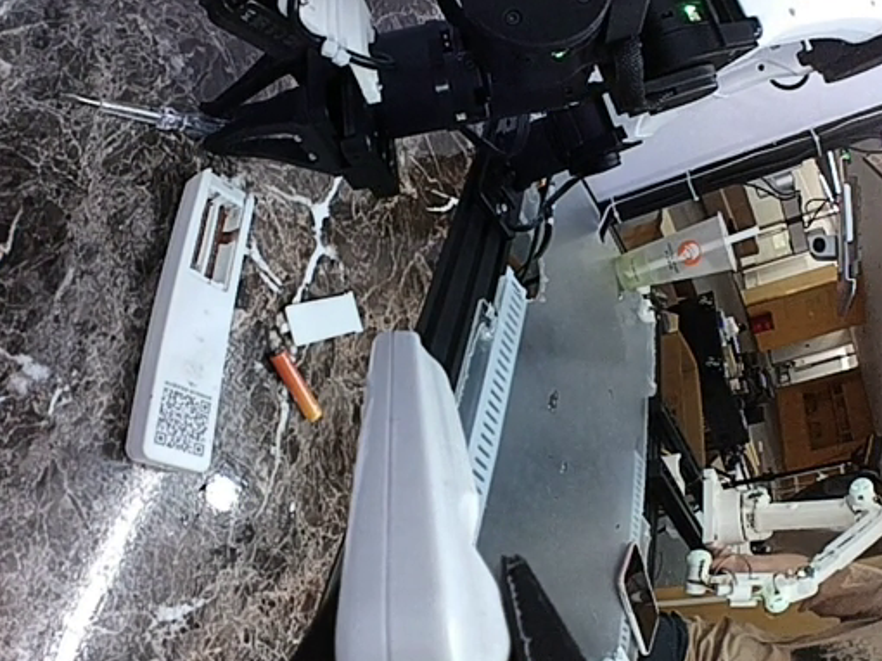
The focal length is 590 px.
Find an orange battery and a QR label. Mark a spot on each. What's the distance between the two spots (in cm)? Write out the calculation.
Orange battery: at (287, 371), depth ≈ 31.4 cm
QR label: at (184, 409), depth ≈ 24.1 cm
Offset across the image ≈ 3.2 cm
Depth offset = 31.4 - 24.1 = 7.3 cm
Distance = √(offset across the image² + depth offset²) = √(3.2² + 7.3²) = 8.0 cm
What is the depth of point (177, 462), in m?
0.230
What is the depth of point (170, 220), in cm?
28.6
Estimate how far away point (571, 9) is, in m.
0.194
